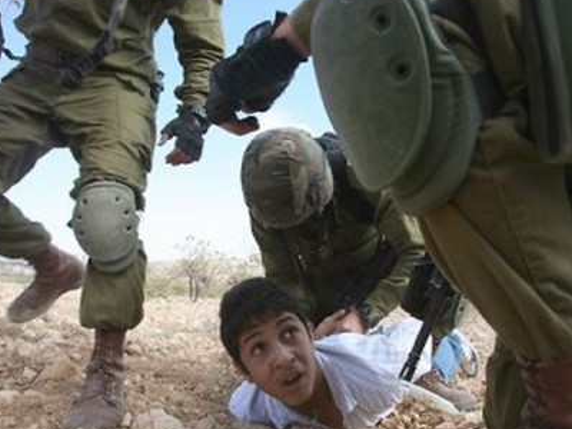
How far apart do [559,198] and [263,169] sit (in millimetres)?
1768

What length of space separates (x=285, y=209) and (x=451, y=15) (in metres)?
1.75

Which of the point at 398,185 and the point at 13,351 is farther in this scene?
the point at 13,351

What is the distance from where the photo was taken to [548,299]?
3.28 ft

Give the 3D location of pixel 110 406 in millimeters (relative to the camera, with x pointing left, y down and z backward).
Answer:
(474, 523, -2054)

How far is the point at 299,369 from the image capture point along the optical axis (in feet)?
7.09

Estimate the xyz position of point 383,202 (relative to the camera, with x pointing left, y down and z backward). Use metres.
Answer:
(-0.38, -0.05, -2.86)

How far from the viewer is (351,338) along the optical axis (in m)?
2.47

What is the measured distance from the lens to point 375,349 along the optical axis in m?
2.39

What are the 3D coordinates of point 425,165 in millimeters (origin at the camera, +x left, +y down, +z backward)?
(-190, -67, -1001)

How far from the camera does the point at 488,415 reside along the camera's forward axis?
1.55 metres

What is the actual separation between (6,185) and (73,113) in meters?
0.40

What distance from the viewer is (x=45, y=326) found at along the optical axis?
3607mm

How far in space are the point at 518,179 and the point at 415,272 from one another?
1.45 metres

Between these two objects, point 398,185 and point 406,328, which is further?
point 406,328

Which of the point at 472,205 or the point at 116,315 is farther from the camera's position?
the point at 116,315

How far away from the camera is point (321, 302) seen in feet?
10.6

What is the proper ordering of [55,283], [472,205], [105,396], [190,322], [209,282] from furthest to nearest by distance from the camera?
1. [209,282]
2. [190,322]
3. [55,283]
4. [105,396]
5. [472,205]

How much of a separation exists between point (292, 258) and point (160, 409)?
3.80ft

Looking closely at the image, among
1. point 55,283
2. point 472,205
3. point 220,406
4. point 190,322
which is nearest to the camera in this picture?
point 472,205

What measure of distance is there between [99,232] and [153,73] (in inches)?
29.8

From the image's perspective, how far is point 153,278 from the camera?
1165 cm

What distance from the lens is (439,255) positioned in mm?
1140
